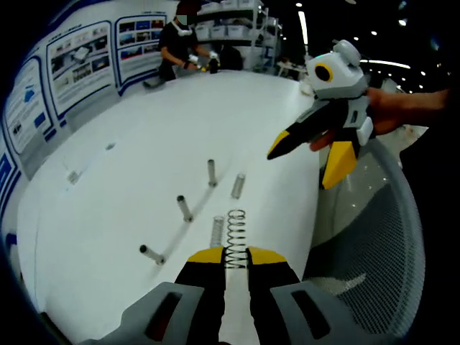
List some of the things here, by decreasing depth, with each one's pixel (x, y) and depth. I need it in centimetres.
metal peg: [213, 182], 28.2 cm
metal peg: [236, 190], 27.6 cm
metal peg: [187, 217], 22.6 cm
metal peg: [216, 233], 22.3 cm
metal peg: [159, 259], 17.2 cm

